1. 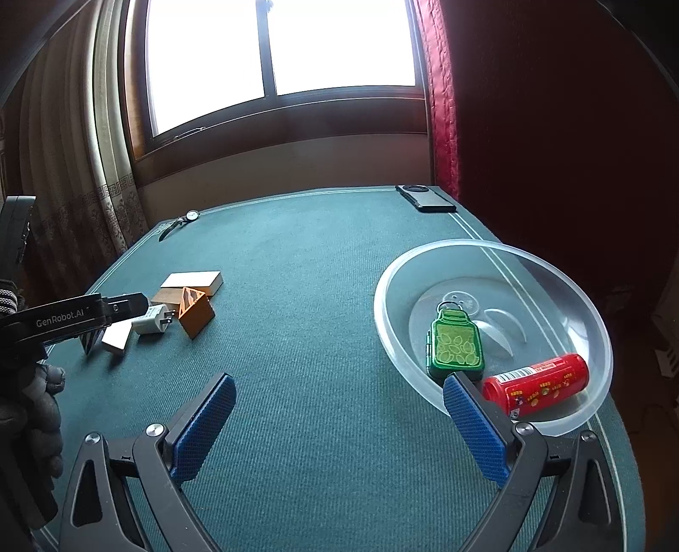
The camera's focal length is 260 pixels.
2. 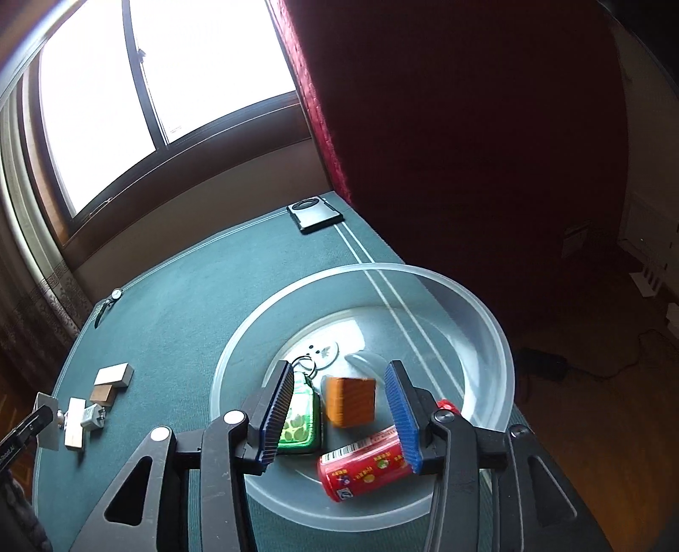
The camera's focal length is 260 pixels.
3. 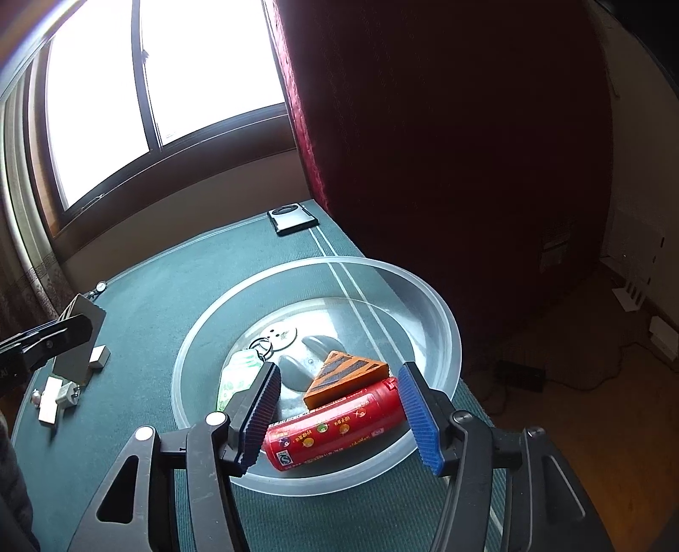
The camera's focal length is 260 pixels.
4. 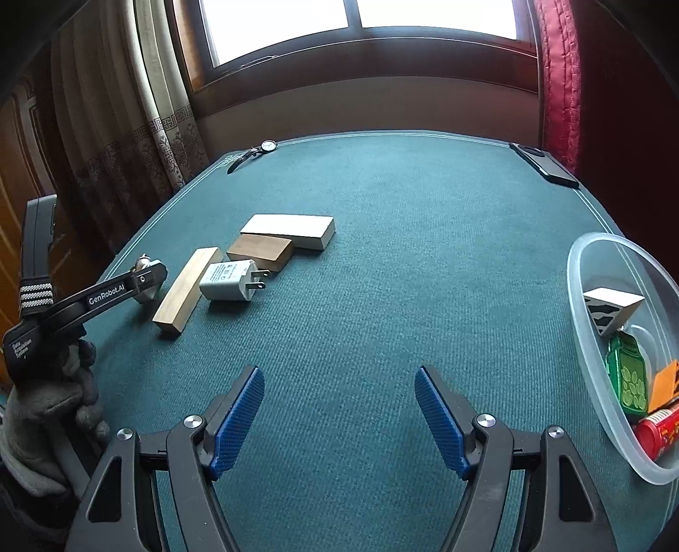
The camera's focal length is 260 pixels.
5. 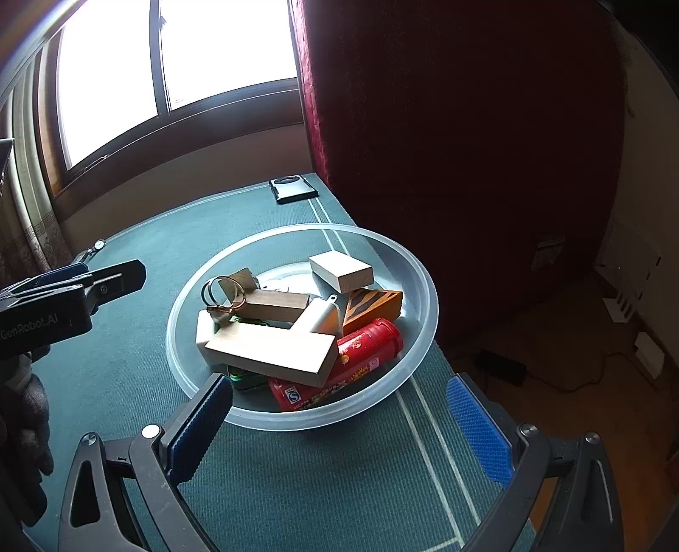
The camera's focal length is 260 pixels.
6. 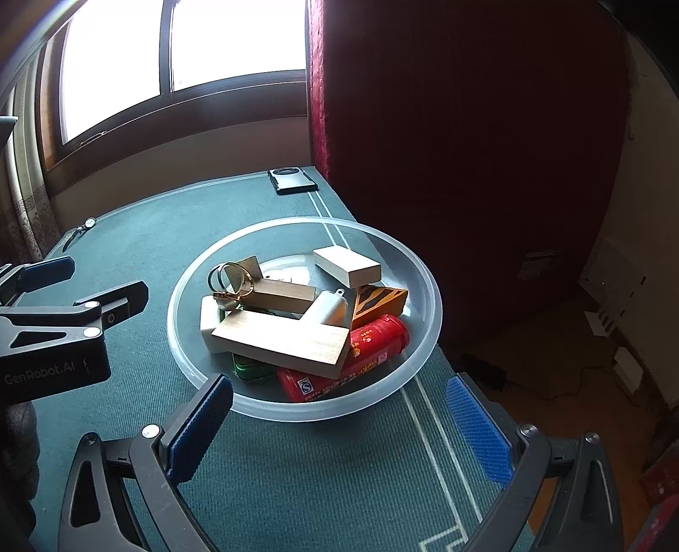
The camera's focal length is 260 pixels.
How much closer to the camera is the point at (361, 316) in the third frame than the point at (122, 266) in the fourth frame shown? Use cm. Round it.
5 centimeters
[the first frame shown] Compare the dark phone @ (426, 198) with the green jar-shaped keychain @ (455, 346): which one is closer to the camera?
the green jar-shaped keychain
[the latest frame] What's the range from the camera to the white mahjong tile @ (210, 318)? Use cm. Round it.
roughly 18 centimeters
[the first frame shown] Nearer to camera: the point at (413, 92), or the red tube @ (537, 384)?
the red tube @ (537, 384)
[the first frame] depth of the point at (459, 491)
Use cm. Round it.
roughly 11 centimeters
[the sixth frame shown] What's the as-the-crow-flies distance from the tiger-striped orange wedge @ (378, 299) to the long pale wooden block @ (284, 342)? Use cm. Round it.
roughly 8 centimeters
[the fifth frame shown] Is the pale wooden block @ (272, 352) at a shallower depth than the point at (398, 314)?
yes
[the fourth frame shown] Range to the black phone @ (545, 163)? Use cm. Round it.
roughly 30 centimeters
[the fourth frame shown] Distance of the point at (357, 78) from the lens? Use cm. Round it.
roughly 49 centimeters
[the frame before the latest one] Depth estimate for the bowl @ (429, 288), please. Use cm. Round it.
roughly 20 centimeters
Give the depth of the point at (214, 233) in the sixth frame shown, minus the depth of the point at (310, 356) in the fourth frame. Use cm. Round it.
17 centimeters
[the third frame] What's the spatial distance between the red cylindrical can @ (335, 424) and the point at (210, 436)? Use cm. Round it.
roughly 9 centimeters
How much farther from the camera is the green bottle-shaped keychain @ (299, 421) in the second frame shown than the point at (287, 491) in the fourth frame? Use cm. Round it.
6 centimeters
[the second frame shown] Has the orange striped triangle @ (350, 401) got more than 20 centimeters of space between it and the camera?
no
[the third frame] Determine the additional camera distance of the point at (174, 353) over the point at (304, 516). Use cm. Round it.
roughly 13 centimeters
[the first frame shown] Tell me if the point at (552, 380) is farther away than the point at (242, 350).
no
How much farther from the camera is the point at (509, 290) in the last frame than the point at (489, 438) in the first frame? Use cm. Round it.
87 centimeters
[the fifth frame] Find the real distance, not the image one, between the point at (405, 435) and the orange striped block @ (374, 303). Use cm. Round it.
roughly 10 centimeters
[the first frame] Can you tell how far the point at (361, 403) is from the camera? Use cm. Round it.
roughly 17 centimeters
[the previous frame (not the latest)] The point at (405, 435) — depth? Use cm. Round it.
roughly 15 centimeters
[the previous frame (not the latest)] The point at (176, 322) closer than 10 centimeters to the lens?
no
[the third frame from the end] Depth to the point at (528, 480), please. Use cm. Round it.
roughly 5 centimeters
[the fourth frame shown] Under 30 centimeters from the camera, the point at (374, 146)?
no
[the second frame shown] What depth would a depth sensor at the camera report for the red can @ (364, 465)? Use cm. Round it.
roughly 12 centimeters
